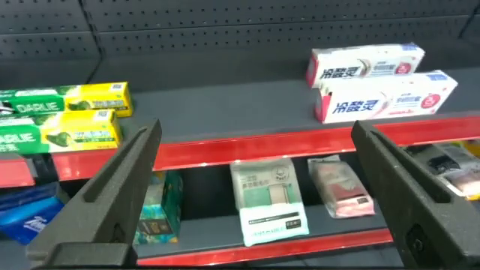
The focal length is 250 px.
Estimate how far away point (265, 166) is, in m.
0.68
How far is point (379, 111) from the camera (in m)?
0.37
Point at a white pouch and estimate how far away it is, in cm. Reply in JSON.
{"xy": [268, 202], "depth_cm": 64.0}
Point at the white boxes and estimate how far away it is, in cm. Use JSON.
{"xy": [382, 95], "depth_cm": 34.6}
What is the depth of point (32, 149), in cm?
32.3
